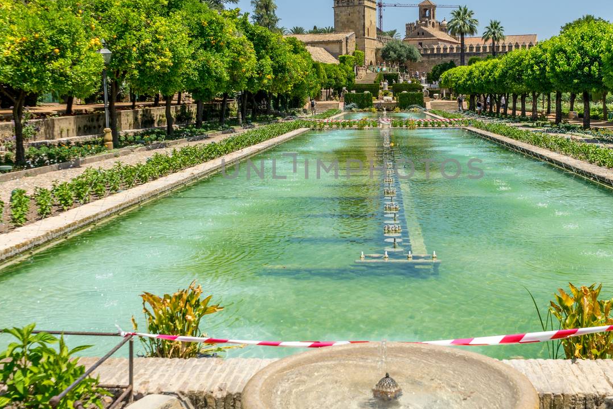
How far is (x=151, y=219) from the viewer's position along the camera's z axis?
1331cm

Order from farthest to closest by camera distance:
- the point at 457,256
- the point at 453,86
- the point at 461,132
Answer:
1. the point at 453,86
2. the point at 461,132
3. the point at 457,256

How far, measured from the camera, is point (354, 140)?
3334 centimetres

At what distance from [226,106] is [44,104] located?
1257 cm

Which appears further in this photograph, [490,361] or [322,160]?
[322,160]

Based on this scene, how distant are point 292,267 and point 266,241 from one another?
1.73 m

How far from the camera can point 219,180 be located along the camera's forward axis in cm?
1853

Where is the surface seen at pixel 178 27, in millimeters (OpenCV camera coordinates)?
(-5462, -7599, 26474)

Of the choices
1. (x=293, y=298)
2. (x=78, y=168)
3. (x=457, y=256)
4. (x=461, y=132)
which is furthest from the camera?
(x=461, y=132)

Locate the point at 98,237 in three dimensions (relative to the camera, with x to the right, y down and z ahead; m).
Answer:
(-3.83, 0.59, 11.79)

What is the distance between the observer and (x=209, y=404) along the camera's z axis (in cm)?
507

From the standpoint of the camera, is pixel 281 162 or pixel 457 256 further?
pixel 281 162

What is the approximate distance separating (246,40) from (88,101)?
60.1ft

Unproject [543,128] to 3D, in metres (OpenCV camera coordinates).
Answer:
(14.14, -4.51, 35.81)

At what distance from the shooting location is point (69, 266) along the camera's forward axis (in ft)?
32.9

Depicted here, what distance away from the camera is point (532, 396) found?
11.4 ft

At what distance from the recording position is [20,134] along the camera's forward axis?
19.3m

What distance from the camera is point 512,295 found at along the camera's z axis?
820 centimetres

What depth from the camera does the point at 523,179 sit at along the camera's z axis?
17858 millimetres

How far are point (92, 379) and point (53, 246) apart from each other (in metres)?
6.88

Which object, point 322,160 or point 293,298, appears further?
point 322,160

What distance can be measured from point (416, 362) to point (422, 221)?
860 centimetres

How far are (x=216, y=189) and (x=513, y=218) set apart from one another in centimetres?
800
